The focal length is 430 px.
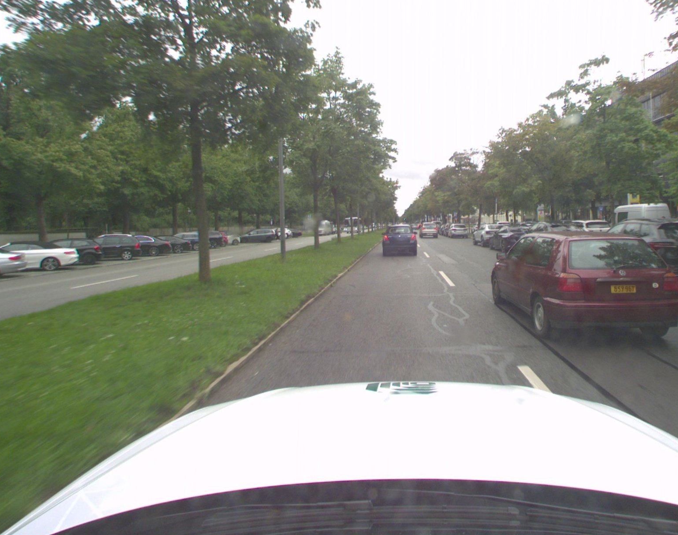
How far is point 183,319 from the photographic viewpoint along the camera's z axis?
6471mm

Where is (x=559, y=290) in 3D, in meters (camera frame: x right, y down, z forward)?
(2.59, 0.27, 4.73)

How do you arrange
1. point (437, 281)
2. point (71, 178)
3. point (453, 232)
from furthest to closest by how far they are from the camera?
point (453, 232) → point (71, 178) → point (437, 281)

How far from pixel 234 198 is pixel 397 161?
3744 centimetres

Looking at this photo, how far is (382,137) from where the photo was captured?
1977 cm

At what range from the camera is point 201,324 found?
20.5ft

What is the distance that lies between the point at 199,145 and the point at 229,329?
510 cm

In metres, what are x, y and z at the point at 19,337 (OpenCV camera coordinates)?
(-3.97, 0.83, 6.14)

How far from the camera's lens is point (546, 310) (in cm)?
517

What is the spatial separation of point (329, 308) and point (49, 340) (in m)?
3.99

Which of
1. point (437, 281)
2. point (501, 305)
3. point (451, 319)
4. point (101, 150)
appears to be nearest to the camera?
point (451, 319)

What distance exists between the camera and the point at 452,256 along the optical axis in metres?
19.1

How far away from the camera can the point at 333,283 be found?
1091 centimetres

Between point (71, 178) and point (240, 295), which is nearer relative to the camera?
point (240, 295)

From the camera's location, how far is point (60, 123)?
27377mm

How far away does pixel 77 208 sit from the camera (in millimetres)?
40525

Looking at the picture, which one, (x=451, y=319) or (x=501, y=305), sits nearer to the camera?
(x=451, y=319)

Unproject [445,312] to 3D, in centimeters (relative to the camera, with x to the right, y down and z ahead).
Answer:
(187, 75, 728)

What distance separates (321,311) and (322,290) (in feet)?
7.07

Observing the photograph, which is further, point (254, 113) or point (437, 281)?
point (437, 281)

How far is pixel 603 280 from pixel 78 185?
1267 inches

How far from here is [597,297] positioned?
4283mm

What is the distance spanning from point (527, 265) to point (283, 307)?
394 cm
